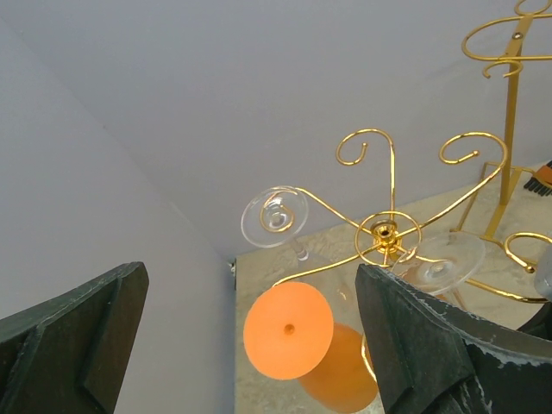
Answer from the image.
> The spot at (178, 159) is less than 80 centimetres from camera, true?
yes
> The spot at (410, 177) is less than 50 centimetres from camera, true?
no
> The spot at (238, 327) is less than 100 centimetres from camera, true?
yes
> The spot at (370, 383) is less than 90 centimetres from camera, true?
yes
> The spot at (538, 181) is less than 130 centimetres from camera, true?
yes
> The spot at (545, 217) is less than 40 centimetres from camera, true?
no
